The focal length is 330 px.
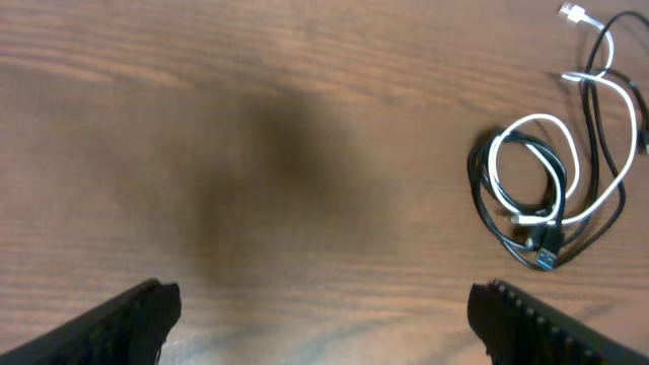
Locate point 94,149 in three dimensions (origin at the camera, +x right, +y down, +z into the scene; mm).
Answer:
(-169, -24, 236)

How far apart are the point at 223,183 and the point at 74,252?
106 millimetres

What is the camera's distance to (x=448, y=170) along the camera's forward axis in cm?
29.4

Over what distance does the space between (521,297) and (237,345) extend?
0.19 m

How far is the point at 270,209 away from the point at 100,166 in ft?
0.41

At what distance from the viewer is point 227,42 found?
11.18 inches

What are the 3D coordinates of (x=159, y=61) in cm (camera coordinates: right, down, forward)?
(-13.6, -9.9, 26.6)

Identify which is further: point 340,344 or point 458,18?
point 458,18

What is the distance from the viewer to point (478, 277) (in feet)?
0.89

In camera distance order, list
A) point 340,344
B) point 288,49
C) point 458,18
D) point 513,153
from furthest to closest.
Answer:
point 458,18, point 513,153, point 288,49, point 340,344

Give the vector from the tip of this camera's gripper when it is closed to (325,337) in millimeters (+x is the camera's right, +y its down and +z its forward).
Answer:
(-1, 76, 139)

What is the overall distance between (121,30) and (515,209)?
0.36 metres

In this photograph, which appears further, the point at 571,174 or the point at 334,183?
the point at 571,174

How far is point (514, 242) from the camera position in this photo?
0.901ft

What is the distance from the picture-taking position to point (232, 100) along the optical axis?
0.27 metres

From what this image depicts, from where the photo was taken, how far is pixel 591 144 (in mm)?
337

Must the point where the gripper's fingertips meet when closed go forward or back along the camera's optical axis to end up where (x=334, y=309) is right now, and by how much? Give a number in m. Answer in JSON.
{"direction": "forward", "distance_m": 0.145}

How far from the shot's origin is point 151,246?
8.91 inches

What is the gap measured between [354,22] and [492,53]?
5.97 inches

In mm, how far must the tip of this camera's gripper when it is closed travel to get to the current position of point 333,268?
156

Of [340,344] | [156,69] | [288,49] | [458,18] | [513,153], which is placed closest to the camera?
[340,344]

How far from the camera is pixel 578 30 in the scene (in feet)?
1.26

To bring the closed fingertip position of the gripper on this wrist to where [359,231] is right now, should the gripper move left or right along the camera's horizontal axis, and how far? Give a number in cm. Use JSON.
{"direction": "right", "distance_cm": 2.6}

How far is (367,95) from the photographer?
298 mm

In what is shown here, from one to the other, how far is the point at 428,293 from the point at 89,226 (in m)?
0.25

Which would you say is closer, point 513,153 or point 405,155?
point 405,155

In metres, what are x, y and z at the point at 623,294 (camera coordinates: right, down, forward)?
(0.269, 0.101, 0.296)
